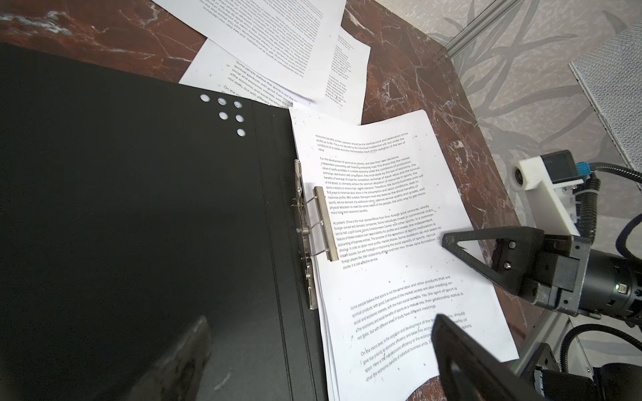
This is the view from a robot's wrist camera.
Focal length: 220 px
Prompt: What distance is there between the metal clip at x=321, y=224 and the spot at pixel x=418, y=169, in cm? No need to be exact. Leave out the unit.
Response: 20

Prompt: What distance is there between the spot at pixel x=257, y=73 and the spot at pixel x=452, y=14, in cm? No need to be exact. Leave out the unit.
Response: 68

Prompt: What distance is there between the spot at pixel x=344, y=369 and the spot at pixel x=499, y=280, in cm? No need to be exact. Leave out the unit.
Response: 18

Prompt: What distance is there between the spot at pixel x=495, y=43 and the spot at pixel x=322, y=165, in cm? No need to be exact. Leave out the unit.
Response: 74

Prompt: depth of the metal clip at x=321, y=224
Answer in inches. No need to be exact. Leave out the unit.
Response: 8

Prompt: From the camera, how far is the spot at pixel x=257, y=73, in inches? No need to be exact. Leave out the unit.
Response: 10

